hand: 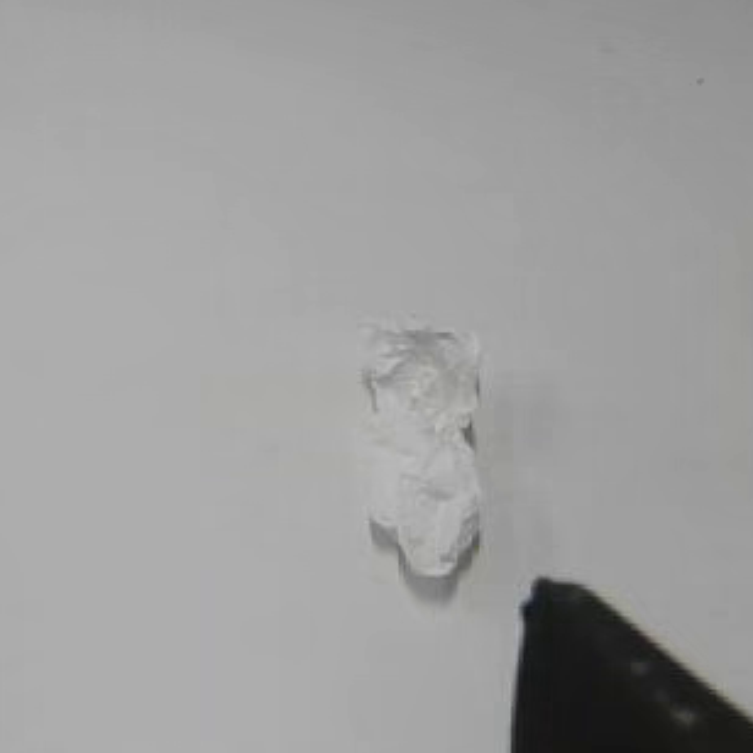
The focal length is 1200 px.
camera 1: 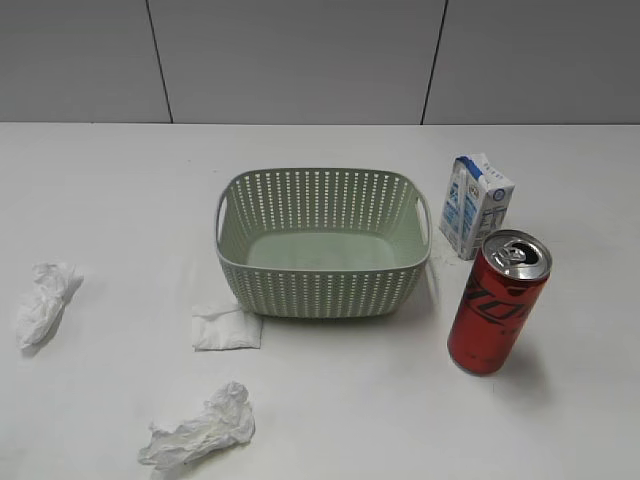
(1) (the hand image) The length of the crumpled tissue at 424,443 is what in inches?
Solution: 3.6in
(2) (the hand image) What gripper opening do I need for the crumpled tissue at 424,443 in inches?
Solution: 1.4in
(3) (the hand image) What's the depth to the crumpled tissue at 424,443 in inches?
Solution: 16.2in
